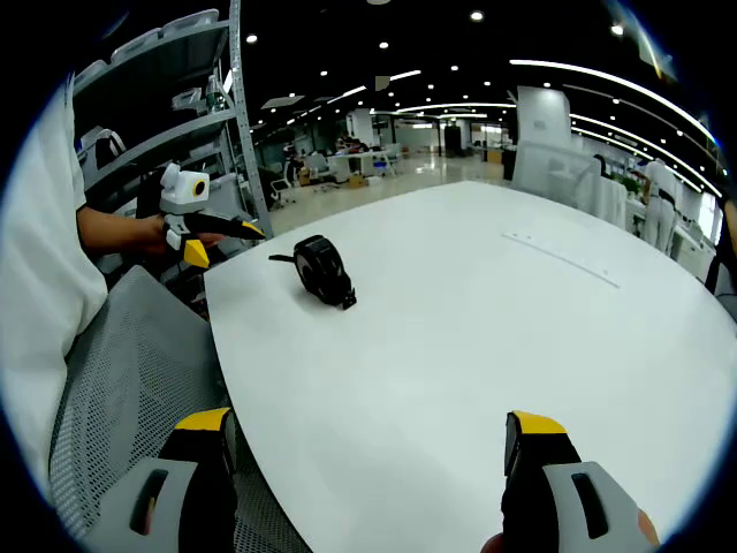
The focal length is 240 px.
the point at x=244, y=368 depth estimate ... 10 in
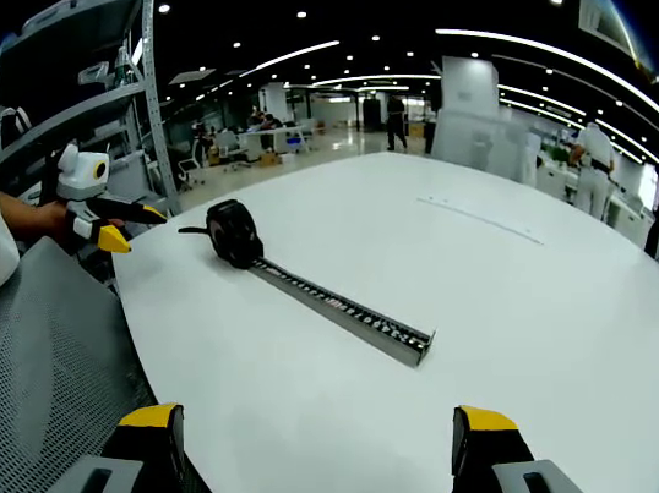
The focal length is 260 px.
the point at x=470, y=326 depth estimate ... 9 in
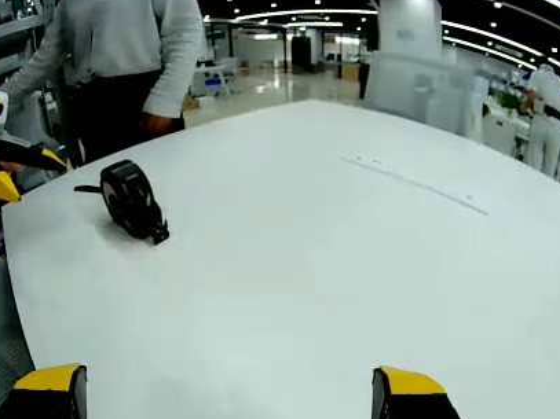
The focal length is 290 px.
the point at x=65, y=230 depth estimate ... 14 in
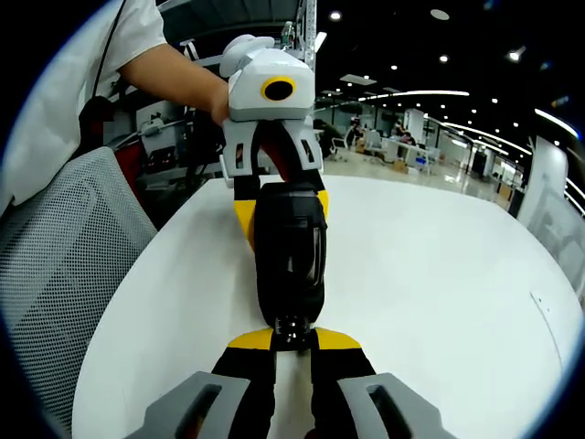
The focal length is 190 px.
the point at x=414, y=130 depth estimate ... 165 in
